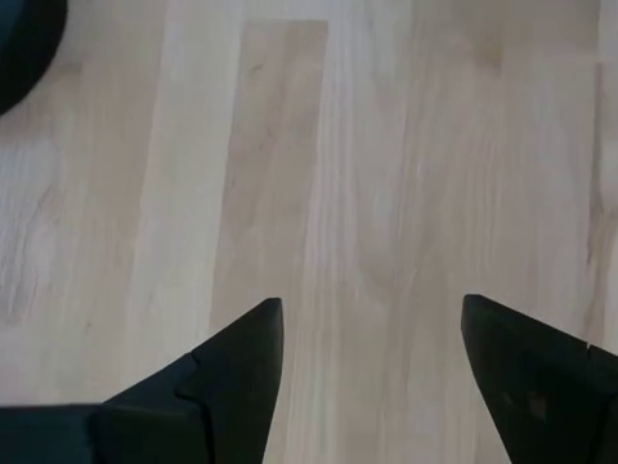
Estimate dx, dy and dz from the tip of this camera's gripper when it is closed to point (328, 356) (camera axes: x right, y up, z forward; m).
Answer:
(-0.006, -0.042, 0.101)

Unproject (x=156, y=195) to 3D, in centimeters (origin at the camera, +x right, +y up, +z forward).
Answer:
(-8.3, 2.0, 23.4)

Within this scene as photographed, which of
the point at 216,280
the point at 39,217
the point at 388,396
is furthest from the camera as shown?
the point at 39,217

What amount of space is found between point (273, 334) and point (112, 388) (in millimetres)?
176

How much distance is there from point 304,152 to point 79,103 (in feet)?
0.447

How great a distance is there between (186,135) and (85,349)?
12.9 cm

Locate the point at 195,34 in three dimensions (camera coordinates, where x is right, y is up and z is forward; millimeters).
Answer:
(-64, 112, 240)

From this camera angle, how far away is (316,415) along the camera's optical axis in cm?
20.8

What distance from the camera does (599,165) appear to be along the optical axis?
7.79 inches

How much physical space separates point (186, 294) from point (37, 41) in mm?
164

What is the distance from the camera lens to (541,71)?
0.207m

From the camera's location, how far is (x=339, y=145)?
22.0 centimetres

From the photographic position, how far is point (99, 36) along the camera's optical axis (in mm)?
250

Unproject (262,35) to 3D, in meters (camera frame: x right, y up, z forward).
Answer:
(-0.026, 0.109, 0.233)

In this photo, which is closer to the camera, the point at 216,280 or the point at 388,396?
the point at 388,396

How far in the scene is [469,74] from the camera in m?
0.213

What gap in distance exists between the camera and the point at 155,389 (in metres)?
0.062

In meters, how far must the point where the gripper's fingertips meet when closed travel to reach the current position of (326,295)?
0.106

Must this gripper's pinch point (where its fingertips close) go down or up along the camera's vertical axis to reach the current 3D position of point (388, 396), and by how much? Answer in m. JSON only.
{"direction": "down", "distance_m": 0.061}

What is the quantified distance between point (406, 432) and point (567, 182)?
147mm

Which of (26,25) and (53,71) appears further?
(53,71)

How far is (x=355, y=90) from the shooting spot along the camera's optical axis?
0.222m

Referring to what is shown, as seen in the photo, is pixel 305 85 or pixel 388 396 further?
pixel 305 85

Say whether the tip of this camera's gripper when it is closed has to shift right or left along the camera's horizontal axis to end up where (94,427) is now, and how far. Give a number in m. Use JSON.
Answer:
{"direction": "left", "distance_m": 0.035}

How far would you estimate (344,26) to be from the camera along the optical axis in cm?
22.6

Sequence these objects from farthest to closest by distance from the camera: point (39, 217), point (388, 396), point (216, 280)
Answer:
point (39, 217) → point (216, 280) → point (388, 396)

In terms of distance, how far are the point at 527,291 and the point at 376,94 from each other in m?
0.126
